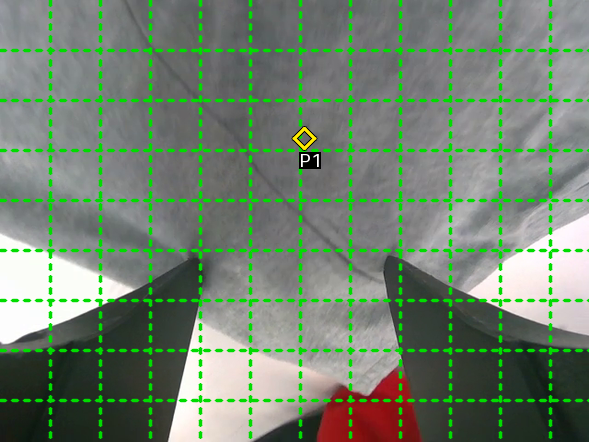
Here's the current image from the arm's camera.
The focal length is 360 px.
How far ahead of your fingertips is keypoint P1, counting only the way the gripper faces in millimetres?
~19 mm
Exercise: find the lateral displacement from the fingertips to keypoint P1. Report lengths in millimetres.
Right: 4 mm
